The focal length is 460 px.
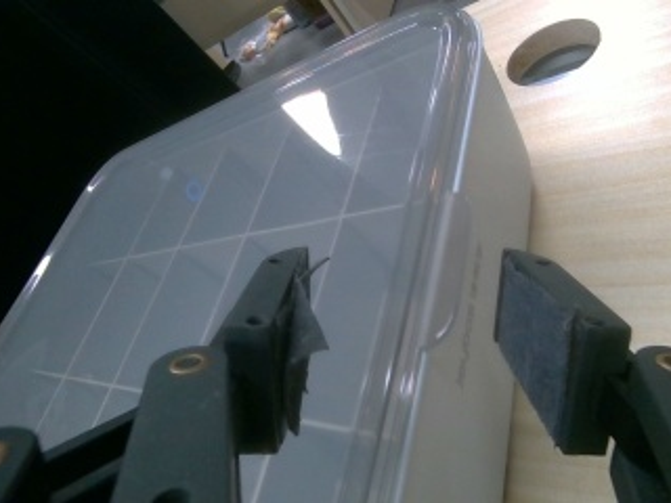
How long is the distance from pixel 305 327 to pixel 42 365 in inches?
11.12

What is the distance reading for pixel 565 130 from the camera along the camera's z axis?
21.4cm

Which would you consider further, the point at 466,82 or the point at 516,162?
the point at 516,162

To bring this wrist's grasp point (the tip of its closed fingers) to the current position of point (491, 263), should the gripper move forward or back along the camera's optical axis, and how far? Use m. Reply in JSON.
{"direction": "forward", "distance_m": 0.047}

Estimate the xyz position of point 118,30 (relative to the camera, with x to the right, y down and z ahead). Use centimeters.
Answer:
(-50.8, -52.0, 109.6)

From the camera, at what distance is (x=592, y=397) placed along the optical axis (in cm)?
7.1

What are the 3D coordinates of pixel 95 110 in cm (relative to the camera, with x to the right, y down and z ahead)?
(-56.4, -33.4, 110.4)

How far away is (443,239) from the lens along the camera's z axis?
12.2 centimetres

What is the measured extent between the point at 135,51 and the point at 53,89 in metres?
0.201

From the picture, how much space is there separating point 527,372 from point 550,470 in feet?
0.296

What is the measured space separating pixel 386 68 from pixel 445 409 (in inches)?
6.34

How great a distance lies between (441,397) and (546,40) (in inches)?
9.39

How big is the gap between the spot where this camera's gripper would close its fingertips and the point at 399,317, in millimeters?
11

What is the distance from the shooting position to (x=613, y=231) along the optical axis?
177 millimetres

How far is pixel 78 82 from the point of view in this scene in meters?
1.088

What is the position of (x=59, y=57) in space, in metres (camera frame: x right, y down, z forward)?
(-0.624, -0.441, 1.067)

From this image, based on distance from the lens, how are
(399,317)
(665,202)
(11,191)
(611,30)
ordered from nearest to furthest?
(399,317) → (665,202) → (611,30) → (11,191)

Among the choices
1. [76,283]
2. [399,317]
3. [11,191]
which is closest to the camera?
[399,317]

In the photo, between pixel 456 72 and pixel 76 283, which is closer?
pixel 456 72

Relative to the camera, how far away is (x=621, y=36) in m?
0.221

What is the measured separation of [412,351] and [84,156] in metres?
1.183

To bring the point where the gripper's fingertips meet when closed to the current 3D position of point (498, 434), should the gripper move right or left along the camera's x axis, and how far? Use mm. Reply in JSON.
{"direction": "right", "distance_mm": 41}

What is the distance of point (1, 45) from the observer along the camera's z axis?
3.424ft

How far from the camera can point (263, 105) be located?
0.274 meters

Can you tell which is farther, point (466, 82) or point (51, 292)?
point (51, 292)

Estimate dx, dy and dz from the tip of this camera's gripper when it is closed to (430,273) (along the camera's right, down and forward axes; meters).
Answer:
(0.010, -0.001, 0.006)

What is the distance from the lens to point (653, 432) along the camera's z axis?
56 millimetres
